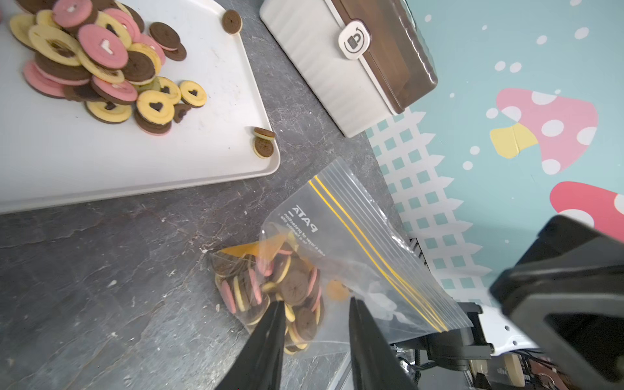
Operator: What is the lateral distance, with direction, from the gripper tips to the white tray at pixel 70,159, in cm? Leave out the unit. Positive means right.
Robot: -19.6
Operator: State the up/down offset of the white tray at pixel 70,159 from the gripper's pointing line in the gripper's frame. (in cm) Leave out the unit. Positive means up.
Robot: +2.9
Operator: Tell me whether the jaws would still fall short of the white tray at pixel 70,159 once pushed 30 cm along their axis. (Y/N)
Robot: N
